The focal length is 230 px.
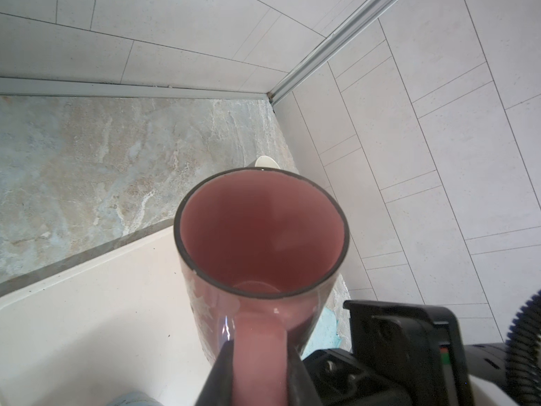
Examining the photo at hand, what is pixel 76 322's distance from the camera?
0.256 metres

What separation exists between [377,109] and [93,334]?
721mm

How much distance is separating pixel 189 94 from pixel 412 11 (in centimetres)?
51.4

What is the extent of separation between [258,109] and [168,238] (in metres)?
0.438

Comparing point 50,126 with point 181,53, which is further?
point 181,53

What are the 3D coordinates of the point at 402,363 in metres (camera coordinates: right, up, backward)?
(0.050, -0.057, -0.089)

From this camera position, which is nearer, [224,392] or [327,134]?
[224,392]

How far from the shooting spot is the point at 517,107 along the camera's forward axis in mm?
509

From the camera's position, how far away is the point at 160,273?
1.123ft

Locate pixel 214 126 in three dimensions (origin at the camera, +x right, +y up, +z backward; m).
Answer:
(-0.127, 0.159, -0.522)

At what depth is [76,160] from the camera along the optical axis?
1.018 feet

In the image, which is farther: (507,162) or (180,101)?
(507,162)

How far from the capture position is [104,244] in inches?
11.92

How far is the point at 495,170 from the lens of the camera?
54.6 cm

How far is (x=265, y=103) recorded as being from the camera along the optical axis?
2.310ft

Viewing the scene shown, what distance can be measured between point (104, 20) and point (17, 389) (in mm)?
417

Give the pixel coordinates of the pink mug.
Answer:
(261, 230)

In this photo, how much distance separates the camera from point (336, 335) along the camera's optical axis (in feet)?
1.961
